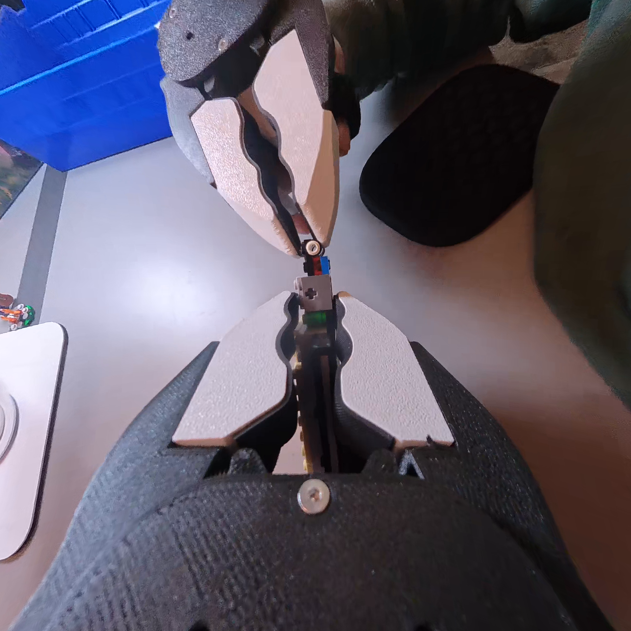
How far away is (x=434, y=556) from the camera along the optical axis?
0.140ft

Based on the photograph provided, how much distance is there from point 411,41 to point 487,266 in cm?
20.3

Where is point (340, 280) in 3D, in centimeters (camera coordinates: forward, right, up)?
(24.3, 2.3, 3.2)

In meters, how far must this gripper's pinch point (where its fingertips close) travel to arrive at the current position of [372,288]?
0.10

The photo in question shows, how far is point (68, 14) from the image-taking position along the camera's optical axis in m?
0.38

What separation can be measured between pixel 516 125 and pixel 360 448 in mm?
293

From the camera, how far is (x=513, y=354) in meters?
0.19

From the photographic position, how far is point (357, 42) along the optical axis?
0.658 ft

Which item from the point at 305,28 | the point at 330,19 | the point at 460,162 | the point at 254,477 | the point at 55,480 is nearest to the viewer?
the point at 254,477

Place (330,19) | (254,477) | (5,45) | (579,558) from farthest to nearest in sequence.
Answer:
(5,45)
(330,19)
(579,558)
(254,477)

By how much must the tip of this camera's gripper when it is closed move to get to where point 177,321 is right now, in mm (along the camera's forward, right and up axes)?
(129, -142, -16)

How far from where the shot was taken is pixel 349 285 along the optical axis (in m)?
0.24

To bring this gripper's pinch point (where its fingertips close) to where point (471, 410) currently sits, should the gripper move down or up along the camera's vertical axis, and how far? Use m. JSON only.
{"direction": "down", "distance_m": 0.035}

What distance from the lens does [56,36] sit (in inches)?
15.63

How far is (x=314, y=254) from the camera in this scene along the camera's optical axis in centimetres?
12.4

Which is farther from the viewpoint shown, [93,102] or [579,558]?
[93,102]

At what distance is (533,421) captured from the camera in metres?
0.18

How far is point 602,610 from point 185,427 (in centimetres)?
25.0

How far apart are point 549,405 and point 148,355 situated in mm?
342

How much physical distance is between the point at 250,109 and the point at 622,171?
221mm

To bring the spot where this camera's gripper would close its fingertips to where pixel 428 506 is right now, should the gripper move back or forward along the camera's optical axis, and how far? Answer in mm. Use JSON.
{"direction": "back", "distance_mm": 96}

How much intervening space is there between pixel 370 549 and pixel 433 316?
19.5 centimetres

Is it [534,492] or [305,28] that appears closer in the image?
[534,492]

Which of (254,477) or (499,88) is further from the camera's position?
(499,88)

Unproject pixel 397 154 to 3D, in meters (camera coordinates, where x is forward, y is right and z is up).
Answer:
(0.245, 0.076, 0.149)

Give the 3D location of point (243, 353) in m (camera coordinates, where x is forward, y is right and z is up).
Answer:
(0.089, -0.024, -0.013)

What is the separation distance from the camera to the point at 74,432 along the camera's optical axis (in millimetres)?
264
